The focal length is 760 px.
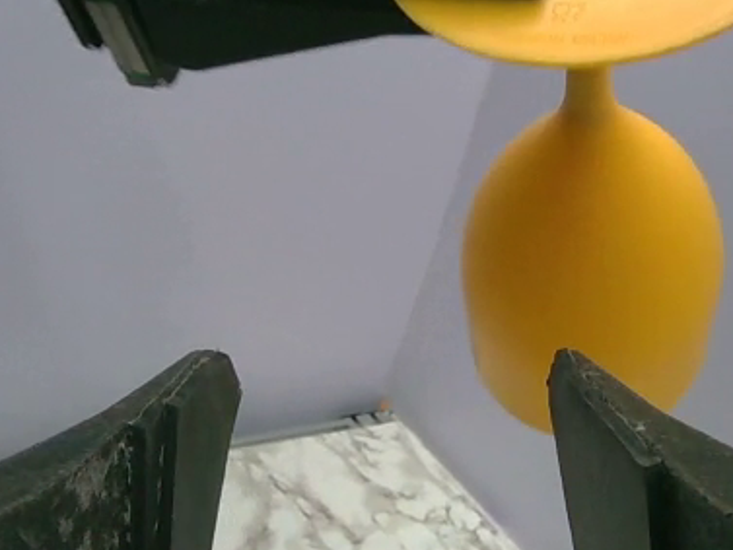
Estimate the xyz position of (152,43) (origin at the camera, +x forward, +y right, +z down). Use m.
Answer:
(0.159, -0.044, -0.048)

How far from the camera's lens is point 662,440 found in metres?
0.09

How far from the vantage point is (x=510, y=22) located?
0.12 meters

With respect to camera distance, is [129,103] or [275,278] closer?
[129,103]

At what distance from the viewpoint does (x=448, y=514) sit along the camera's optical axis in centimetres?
85.9

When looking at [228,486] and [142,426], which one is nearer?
[142,426]

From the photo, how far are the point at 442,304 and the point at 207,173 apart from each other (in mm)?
349

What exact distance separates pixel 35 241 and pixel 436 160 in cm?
42.7

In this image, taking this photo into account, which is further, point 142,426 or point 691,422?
point 691,422

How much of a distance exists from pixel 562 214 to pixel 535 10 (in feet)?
0.17

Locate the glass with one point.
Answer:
(592, 267)

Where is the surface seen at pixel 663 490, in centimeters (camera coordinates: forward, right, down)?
(7.9, 3.2, 2.3)

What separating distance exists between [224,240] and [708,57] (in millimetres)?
480

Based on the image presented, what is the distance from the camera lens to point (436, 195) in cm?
90.1

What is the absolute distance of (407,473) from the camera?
0.90 meters

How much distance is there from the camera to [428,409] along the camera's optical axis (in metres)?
0.97

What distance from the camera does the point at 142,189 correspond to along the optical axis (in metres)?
0.70

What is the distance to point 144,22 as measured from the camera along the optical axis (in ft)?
0.51
